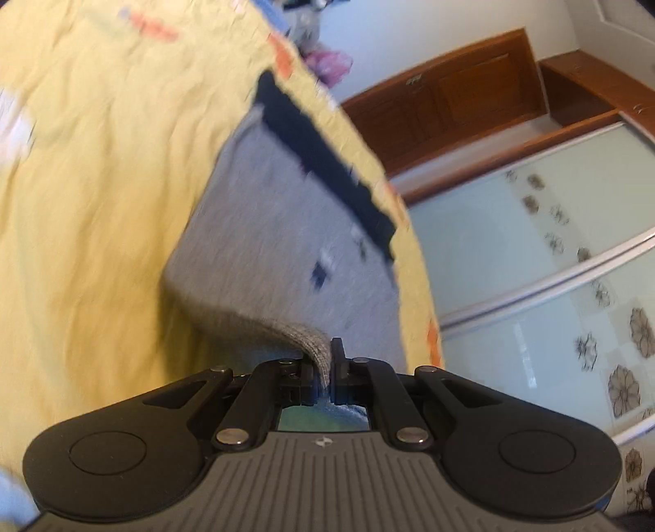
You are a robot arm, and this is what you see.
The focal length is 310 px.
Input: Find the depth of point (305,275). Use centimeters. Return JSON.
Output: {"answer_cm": 31.7}
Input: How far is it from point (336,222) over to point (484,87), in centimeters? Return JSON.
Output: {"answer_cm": 257.0}
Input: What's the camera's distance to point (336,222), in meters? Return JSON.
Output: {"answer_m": 0.437}
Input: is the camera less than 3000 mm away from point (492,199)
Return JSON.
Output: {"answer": true}
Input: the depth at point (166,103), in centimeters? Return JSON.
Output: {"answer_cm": 20.3}
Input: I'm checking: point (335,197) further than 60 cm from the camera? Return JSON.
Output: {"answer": false}
